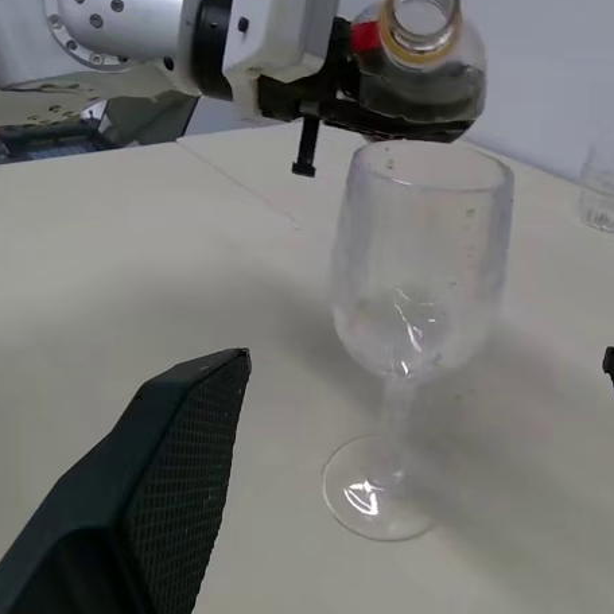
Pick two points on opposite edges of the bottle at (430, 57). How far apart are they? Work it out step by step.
Real size ≈ 5.7 cm
Edges: (356, 57), (485, 57)
Size in pixels = 485 − 356 = 129 px
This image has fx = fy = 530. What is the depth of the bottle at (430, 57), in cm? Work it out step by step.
Distance = focal length × real size ÷ size in pixels = 530 × 5.7 ÷ 129 = 23.4 cm
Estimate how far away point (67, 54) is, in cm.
23.5
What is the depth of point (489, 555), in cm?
25.5
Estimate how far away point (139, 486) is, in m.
0.061
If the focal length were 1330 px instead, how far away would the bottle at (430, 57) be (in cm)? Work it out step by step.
Distance = focal length × real size ÷ size in pixels = 1330 × 5.7 ÷ 129 = 58.8 cm
